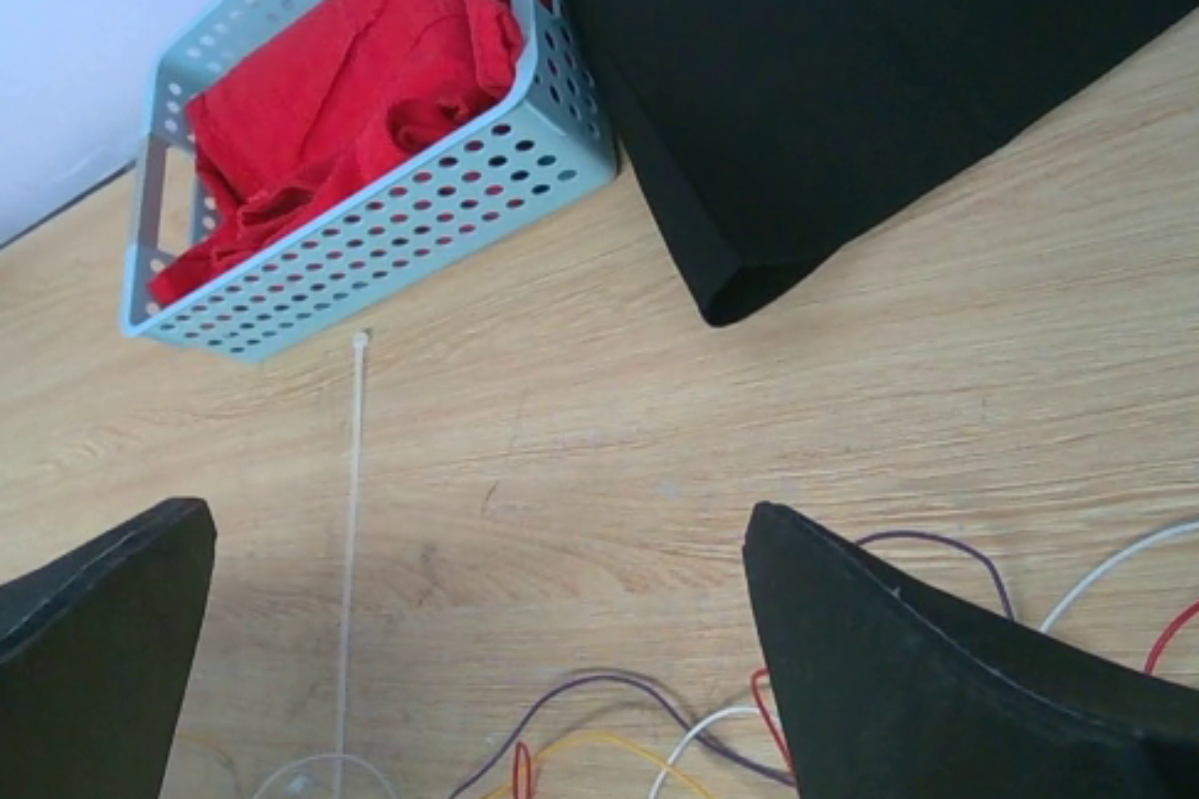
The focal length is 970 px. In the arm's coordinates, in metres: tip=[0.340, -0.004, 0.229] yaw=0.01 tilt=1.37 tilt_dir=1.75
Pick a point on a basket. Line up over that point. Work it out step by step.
Basket: pixel (541, 149)
Spot straight below the gripper: (944, 683)
Offset right in the picture ≈ -0.105 m
Offset up in the picture ≈ 0.224 m
Picture right, in the arm's axes = (cos(yaw), sin(yaw)) = (cos(0.01), sin(0.01)) = (1.000, 0.010)
Picture up, in the arm's axes = (-sin(yaw), cos(yaw)) = (-0.010, 1.000)
Move = offset right × picture right + offset up × picture up = -0.105 × (1.000, 0.010) + 0.224 × (-0.010, 1.000) = (-0.107, 0.223) m
Goal = tip + move = (0.340, -0.004) + (-0.107, 0.223) = (0.233, 0.219) m
Distance to move = √((-0.107)² + 0.223²) = 0.247 m
Lined up to begin with (within 0.02 m)? 0.247 ≥ 0.02, so no
